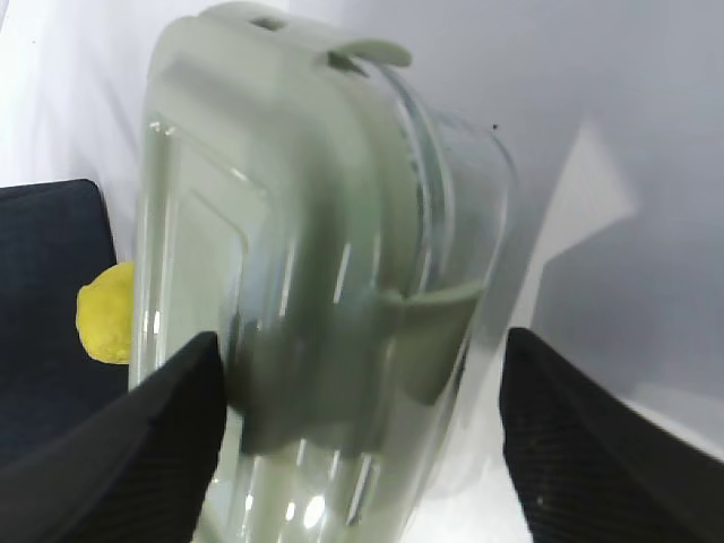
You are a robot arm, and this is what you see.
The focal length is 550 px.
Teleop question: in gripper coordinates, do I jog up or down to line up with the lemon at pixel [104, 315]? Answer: down
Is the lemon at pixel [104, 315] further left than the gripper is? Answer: Yes.
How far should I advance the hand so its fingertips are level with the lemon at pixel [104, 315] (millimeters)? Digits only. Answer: 133
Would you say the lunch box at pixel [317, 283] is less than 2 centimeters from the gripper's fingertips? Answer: No.
